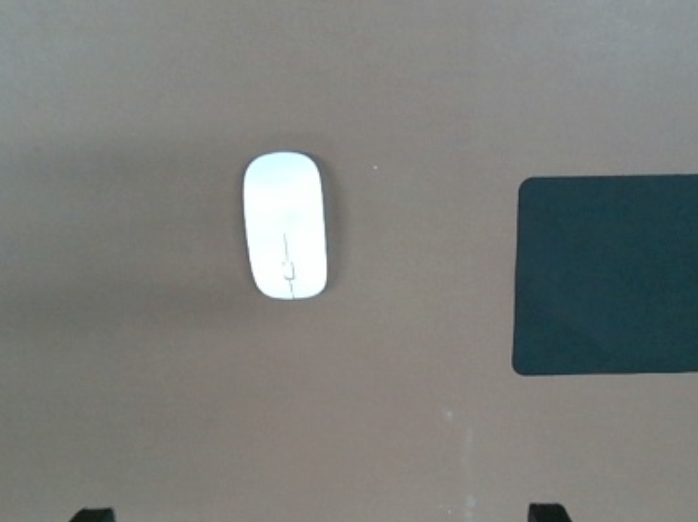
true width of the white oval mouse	57 millimetres
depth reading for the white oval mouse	507 millimetres
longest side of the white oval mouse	111 millimetres
